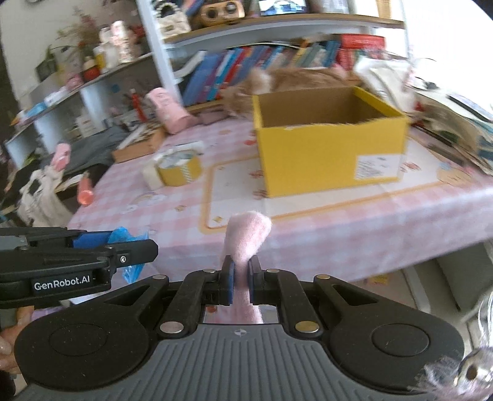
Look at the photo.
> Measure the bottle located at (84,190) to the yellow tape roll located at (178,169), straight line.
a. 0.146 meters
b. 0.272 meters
b. 0.272 meters
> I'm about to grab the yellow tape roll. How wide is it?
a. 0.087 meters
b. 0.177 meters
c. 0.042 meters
a. 0.087 meters
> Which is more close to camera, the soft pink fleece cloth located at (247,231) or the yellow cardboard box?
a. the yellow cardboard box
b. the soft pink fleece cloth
b. the soft pink fleece cloth
